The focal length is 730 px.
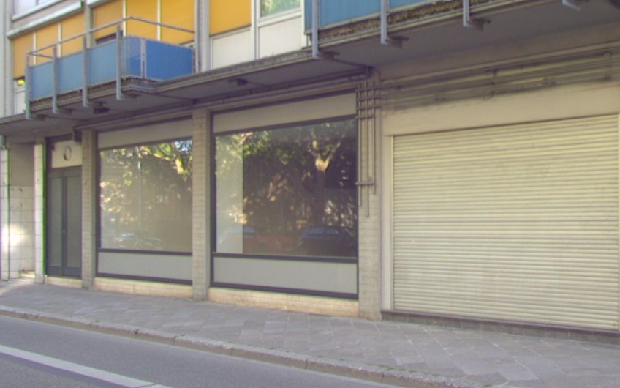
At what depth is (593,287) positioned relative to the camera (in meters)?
8.28

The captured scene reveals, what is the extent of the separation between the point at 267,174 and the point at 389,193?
956 cm

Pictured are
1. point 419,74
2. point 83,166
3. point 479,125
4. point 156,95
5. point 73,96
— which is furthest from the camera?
point 83,166

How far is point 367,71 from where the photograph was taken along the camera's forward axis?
1042 cm

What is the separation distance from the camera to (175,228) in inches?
690

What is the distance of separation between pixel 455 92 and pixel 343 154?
11.2m

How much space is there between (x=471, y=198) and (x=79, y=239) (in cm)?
1020

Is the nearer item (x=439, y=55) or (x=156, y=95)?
(x=439, y=55)

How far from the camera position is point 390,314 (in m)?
10.2

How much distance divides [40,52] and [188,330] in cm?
1034

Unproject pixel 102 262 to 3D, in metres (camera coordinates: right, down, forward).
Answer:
(-4.40, 1.42, 15.80)

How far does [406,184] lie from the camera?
10.2m

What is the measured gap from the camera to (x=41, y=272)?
17530 millimetres

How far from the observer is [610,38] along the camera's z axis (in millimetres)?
8106

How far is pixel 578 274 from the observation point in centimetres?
839

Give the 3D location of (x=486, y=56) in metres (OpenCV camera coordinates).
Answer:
(2.26, -1.70, 9.21)

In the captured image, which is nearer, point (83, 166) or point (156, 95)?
point (156, 95)

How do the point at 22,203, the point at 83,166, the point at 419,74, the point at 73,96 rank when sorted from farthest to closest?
the point at 22,203 > the point at 83,166 > the point at 73,96 > the point at 419,74

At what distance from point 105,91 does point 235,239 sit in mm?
3412

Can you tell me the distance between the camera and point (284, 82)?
11.6 meters

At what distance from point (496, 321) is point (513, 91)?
2.82 metres

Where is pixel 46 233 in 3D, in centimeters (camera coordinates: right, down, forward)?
(-617, 92, 1745)

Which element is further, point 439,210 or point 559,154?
point 439,210
